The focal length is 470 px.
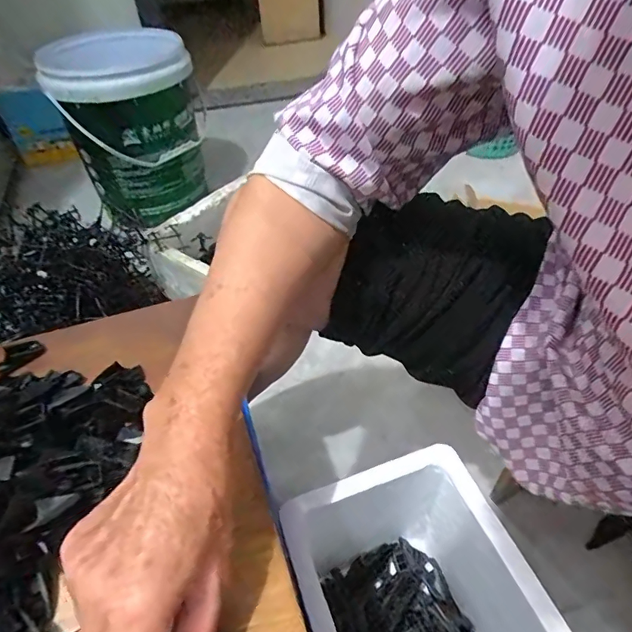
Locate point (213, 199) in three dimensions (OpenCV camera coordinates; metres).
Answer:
(-0.207, -0.234, 0.938)

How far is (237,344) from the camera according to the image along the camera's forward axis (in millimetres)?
273

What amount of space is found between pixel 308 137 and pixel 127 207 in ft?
2.903

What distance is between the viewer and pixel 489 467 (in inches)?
26.71

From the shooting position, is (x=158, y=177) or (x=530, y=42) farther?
(x=158, y=177)

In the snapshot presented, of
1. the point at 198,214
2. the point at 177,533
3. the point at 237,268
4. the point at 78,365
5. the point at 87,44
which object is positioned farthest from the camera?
the point at 87,44

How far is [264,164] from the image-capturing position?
31.2cm

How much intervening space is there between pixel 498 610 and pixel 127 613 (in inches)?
15.18

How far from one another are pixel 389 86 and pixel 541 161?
9.8cm

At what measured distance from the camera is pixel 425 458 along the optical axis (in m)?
0.460

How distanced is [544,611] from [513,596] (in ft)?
0.144

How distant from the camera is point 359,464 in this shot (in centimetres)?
67.4

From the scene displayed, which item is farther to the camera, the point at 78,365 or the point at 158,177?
the point at 158,177

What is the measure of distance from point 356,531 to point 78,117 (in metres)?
0.921

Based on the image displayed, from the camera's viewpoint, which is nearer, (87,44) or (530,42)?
(530,42)

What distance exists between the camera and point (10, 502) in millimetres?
290

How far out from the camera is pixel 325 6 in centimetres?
187.3

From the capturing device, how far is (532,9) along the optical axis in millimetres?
188

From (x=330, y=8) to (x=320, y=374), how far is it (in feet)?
5.499

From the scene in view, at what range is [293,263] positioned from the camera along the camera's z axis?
0.303 meters

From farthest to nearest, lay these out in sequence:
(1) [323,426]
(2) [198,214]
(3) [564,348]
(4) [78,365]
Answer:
(2) [198,214], (1) [323,426], (4) [78,365], (3) [564,348]

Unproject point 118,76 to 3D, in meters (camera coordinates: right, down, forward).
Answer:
(-0.379, -0.460, 0.896)

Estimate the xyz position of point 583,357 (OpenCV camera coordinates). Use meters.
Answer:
(0.190, 0.029, 0.332)
